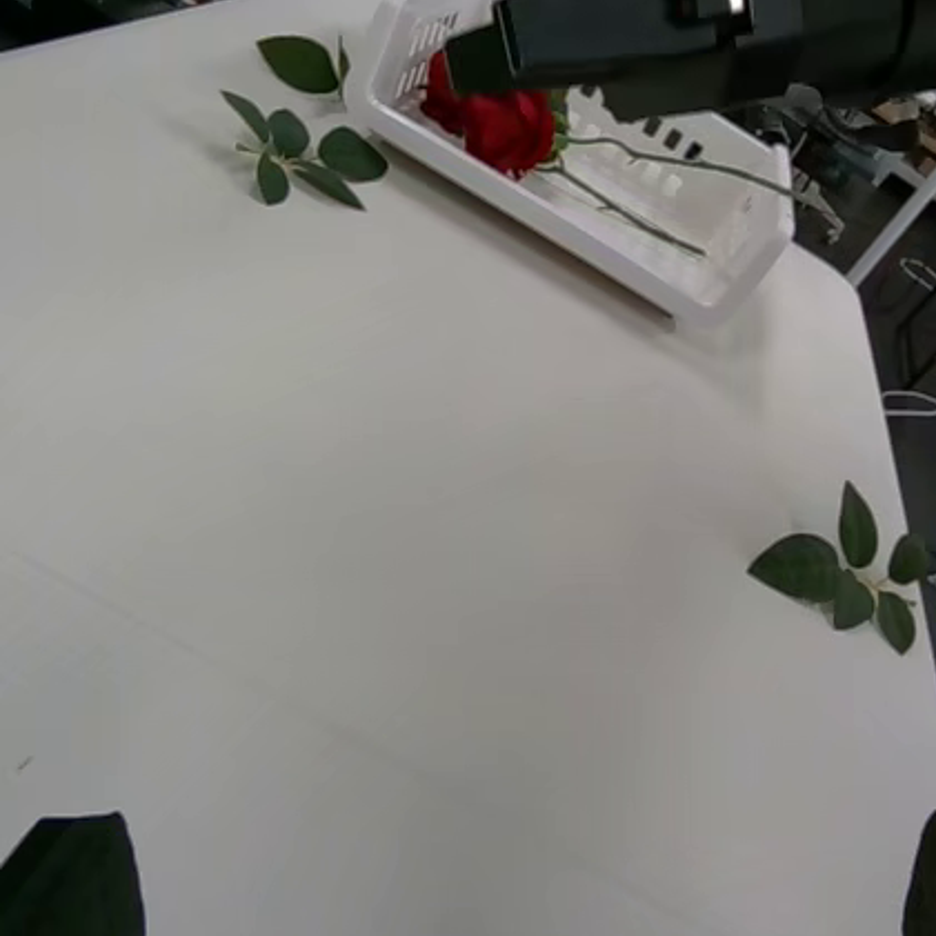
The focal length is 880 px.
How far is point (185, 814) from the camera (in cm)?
29.0
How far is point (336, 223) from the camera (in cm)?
61.0
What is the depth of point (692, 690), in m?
0.444
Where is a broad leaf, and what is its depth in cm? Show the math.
Pixel: (305, 65)
Edge pixels: (270, 65), (332, 65)
Size in pixels = 332 − 270 = 62 px
Actual size ≈ 5.1 cm
Depth = focal length × actual size ÷ size in pixels = 880 × 5.1 ÷ 62 = 72.4 cm
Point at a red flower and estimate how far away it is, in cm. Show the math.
Pixel: (512, 134)
Edge pixels: (425, 96), (552, 144)
Size in pixels = √((552 − 425)² + (144 − 96)²) = 136 px
Actual size ≈ 12.3 cm
Depth = focal length × actual size ÷ size in pixels = 880 × 12.3 ÷ 136 = 79.6 cm
